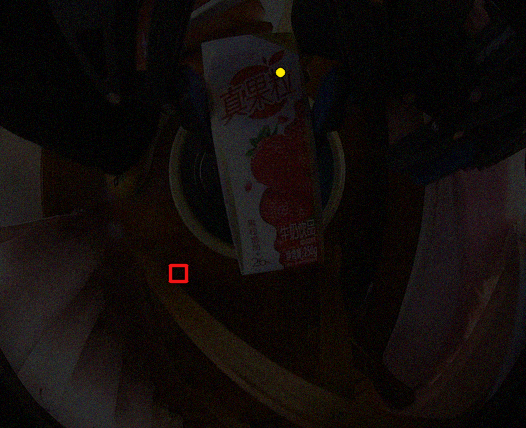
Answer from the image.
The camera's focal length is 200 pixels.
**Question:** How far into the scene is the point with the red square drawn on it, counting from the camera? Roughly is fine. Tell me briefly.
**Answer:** 480 mm.

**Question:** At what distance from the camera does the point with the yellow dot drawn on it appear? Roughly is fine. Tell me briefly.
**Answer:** About 86 mm from the camera.

